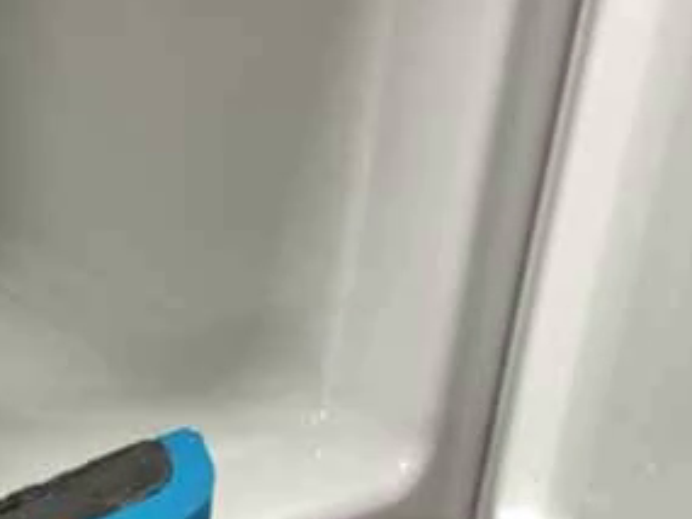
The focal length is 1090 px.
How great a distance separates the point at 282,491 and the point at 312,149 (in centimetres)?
8.1

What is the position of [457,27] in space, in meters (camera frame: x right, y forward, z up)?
(0.022, 0.231, 0.047)

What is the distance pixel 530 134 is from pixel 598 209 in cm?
2.8

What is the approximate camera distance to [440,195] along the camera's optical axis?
23.7 centimetres

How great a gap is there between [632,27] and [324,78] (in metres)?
0.079

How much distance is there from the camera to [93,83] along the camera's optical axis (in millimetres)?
324

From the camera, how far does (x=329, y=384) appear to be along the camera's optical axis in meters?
0.265

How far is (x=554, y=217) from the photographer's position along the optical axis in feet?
0.694

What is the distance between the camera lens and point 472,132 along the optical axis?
0.755 ft

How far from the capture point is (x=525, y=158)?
22.9 centimetres

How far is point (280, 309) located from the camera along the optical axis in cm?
27.5

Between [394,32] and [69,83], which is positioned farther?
[69,83]

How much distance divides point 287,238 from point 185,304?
0.046m

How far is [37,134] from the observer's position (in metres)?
0.348

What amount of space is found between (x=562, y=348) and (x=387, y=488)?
5.7 centimetres

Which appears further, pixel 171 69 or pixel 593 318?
pixel 171 69

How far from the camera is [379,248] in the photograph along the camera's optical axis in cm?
25.0

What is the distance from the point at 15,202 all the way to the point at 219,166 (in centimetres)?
10.9

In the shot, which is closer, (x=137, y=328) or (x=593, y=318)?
(x=593, y=318)

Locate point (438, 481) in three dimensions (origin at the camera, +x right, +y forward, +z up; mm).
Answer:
(20, 249, -50)

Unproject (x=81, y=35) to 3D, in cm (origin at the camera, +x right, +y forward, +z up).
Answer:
(-7.9, 32.6, 6.8)
